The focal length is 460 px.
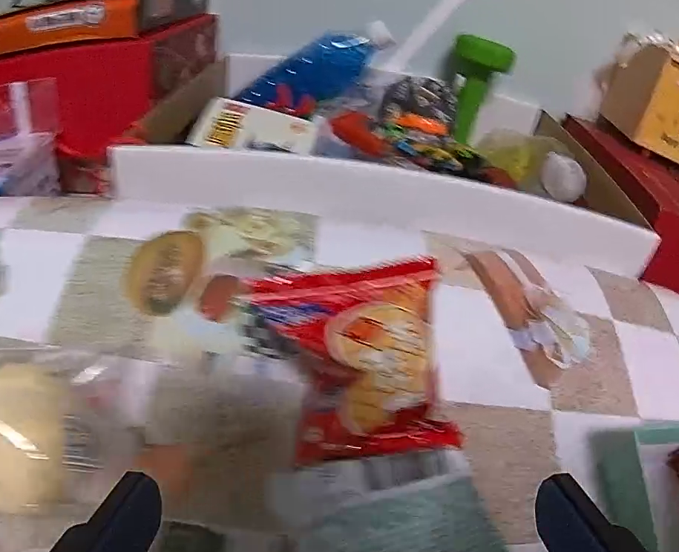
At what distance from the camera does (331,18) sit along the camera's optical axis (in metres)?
0.499

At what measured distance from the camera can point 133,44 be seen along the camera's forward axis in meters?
0.337

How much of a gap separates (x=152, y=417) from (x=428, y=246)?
17.4cm

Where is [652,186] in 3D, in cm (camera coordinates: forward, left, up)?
(38.2, -31.6, 10.5)

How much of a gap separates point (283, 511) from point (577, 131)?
55.0cm

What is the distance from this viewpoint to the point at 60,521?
4.98 inches

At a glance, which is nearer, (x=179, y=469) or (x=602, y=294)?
(x=179, y=469)

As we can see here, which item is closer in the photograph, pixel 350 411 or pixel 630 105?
pixel 350 411

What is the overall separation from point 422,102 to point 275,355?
373 mm

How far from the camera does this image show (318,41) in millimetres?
458

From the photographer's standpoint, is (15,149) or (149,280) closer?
(149,280)

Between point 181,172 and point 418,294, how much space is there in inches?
7.50

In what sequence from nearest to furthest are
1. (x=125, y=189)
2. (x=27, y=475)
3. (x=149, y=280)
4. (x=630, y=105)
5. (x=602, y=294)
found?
(x=27, y=475) → (x=149, y=280) → (x=602, y=294) → (x=125, y=189) → (x=630, y=105)

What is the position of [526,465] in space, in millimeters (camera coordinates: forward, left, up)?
(174, -82, -80)

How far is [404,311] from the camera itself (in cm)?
15.7

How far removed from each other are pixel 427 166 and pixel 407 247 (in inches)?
7.91

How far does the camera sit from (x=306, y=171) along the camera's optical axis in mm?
282

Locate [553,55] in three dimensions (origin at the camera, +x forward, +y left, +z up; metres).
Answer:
(0.497, -0.271, 0.297)

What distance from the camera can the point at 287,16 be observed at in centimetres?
50.1

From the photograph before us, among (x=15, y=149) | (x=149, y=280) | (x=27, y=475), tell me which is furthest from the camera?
(x=15, y=149)

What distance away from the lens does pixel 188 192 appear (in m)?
0.286

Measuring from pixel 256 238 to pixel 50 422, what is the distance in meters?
0.143

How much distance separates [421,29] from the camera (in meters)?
0.501
